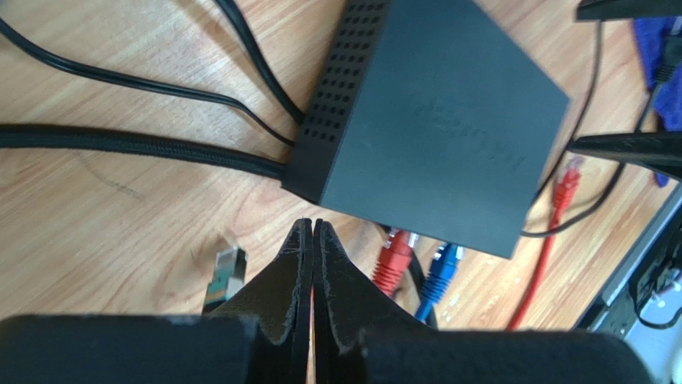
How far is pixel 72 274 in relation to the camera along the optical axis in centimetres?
14.7

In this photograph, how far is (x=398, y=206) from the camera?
194 mm

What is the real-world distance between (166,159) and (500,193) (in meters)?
0.167

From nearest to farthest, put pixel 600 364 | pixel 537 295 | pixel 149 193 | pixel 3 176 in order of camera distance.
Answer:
pixel 600 364, pixel 3 176, pixel 149 193, pixel 537 295

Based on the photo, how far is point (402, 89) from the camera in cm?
17.5

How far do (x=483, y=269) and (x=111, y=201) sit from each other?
9.94 inches

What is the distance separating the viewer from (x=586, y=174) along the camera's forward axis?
0.385 metres

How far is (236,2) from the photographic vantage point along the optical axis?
5.74 inches

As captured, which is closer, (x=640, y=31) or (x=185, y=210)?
(x=185, y=210)

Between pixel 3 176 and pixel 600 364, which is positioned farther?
pixel 3 176

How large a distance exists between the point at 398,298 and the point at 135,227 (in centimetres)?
15.8

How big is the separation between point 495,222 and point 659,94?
0.888 ft

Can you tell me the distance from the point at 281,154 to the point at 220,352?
0.512ft

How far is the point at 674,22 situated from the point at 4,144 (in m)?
0.455

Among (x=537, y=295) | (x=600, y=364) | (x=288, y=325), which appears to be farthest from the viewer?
(x=537, y=295)

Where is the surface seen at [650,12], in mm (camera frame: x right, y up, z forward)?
(127, 74, 194)

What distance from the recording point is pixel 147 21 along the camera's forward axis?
13.6cm

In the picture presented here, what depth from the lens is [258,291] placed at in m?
0.087

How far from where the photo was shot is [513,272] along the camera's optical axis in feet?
1.170

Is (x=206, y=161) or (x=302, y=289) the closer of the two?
(x=302, y=289)

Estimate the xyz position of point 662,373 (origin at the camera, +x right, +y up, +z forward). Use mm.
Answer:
(574, -324, 868)

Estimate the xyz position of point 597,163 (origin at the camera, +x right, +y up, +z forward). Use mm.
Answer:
(211, 24, 391)

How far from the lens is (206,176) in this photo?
16.6 centimetres
